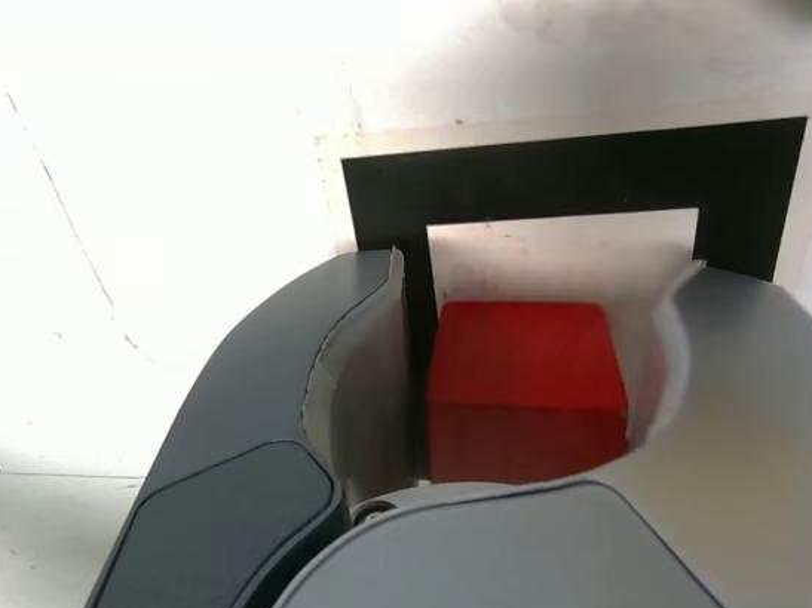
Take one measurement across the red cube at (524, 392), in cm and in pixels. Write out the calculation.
Actual size ≈ 3.9 cm
Endpoints: (428, 392), (624, 392)
Size in the image = 624 − 428 = 196 px
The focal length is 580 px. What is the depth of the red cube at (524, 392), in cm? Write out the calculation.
Depth = focal length × actual size ÷ size in the image = 580 × 3.9 ÷ 196 = 11.5 cm
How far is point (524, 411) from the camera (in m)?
0.12
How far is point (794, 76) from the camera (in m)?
0.11
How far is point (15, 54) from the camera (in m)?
0.13
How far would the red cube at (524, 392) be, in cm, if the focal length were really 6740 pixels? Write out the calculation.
Depth = focal length × actual size ÷ size in the image = 6740 × 3.9 ÷ 196 = 134.1 cm
